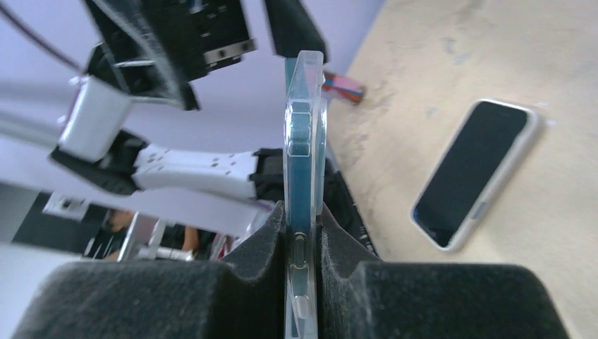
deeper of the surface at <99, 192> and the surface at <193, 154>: The surface at <99, 192>.
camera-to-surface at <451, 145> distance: 32.8cm.
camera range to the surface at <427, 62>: 43.1cm.
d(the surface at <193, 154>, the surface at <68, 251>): 91.3cm.
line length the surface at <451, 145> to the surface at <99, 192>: 108.2cm.
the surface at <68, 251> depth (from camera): 106.7cm.
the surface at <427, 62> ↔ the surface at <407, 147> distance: 12.7cm.
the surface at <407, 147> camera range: 41.6cm.
